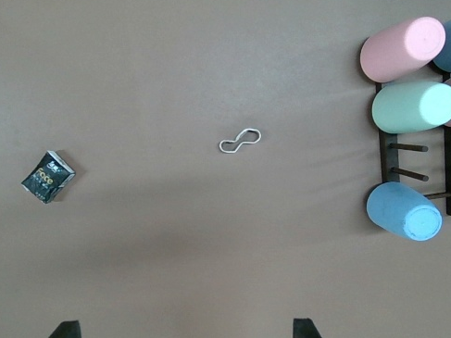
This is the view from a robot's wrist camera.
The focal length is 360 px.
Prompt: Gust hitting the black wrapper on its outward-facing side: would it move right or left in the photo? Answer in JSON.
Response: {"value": "right"}

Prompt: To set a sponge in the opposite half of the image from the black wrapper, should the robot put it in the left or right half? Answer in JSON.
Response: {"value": "right"}

